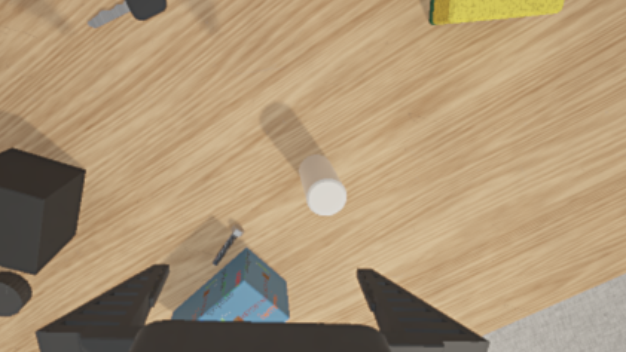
To aim at the box at 240,294, where should the TCP go, across and up or down? Getting the TCP in line with the box at 240,294 takes 1.8 cm left and 7.7 cm down.
Need the vertical delta between the gripper's pointing axis and the key in tool coordinates. The gripper's vertical error to the key, expressed in its own frame, is 12.1 cm up.
Tell me how far the end effector's fingertips are from the box at 15,210. The distance from the fingertips to the box at 15,210 is 17.2 cm.
What is the depth value of the box at 240,294? The distance from the camera to the box at 240,294 comes out to 26.5 cm.
How far off is the cylinder at 321,186 from the hand's fingertips? Right now, the cylinder at 321,186 is 8.5 cm from the gripper tips.
Find the distance between the key and the camera. Relative to the camera, the key sits at a depth of 23.3 cm.
Please tell me how far I should go up or down in the gripper's own frame to center on the cap. The vertical component of the cap's offset from the gripper axis, in the wrist image, is 10.0 cm down.
Which way must you shift to be aligned with the bolt: left or right? The bolt lies to the gripper's left.
